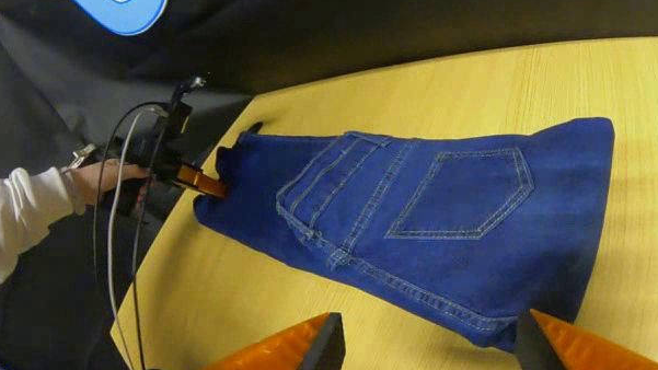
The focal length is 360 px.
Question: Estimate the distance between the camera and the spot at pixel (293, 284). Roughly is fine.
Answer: The depth is 40 centimeters.

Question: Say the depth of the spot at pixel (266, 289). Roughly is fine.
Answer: 43 centimeters from the camera.

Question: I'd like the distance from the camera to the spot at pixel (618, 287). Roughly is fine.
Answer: 18 centimeters.

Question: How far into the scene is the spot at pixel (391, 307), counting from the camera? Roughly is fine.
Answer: The depth is 30 centimeters.

